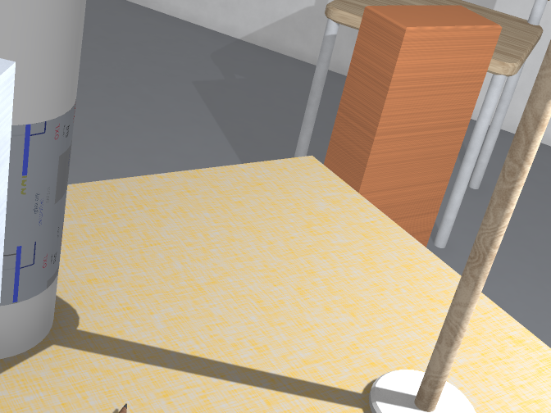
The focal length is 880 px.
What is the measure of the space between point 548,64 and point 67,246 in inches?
14.15

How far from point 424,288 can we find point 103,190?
0.268 meters

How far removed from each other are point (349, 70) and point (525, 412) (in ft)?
3.838

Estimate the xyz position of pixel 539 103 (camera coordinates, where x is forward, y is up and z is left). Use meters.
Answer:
(0.446, 0.052, -0.132)

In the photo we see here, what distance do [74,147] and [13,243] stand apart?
1670mm

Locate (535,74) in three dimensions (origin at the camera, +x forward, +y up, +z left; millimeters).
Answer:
(2691, 401, -788)

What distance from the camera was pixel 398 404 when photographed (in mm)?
546

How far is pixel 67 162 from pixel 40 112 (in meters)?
0.050

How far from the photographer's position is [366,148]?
166.8cm

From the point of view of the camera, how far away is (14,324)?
1.670 ft

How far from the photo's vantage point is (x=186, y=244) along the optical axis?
668 mm

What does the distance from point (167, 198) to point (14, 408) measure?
0.890ft

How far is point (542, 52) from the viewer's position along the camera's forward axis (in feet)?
8.725

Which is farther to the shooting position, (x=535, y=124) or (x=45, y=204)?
(x=45, y=204)

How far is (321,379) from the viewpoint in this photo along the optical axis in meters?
0.563

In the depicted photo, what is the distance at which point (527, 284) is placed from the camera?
1.988 metres

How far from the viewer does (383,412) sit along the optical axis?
0.536 meters

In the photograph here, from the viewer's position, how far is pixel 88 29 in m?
2.829

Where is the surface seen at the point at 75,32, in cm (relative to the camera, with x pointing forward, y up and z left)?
(44.7, 9.0, 10.3)
